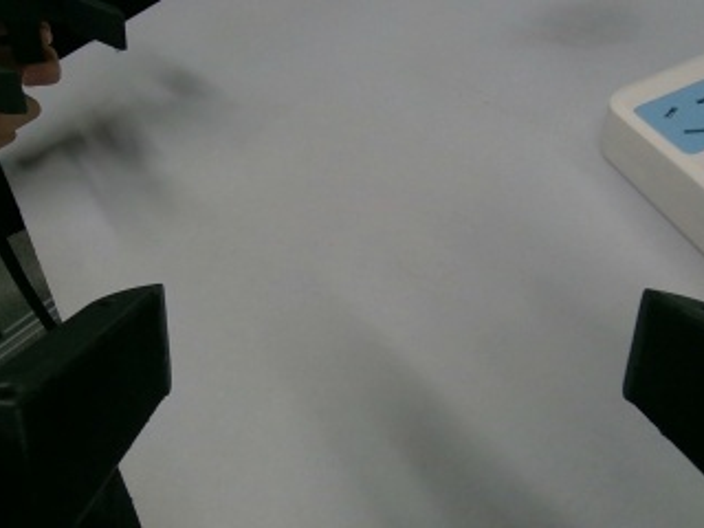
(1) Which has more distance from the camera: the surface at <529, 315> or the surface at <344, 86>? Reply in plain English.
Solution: The surface at <344, 86> is further.
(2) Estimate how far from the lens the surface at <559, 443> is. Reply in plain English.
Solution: Somewhere near 16.1 cm.
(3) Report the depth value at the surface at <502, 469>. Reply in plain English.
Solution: That's 16.1 cm.
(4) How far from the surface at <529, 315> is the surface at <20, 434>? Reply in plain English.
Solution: Somewhere around 17.2 cm.
